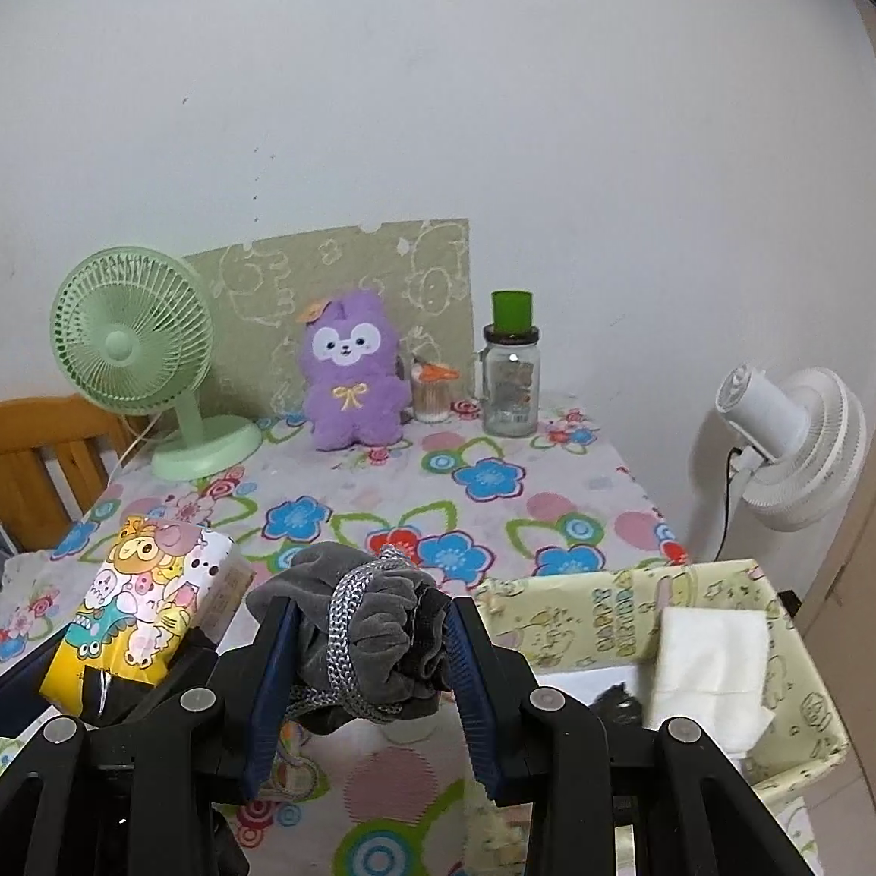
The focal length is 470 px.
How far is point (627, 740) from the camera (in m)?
0.067
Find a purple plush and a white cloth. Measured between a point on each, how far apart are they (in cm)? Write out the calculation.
Purple plush: at (356, 398), depth ≈ 59.5 cm
White cloth: at (710, 673), depth ≈ 20.3 cm
Difference across the image ≈ 31.2 cm
Depth difference = 59.5 − 20.3 = 39.2 cm
Total distance = √(difference across the image² + depth difference²) = √(31.2² + 39.2²) = 50.1 cm
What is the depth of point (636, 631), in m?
0.259
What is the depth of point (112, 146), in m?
0.501
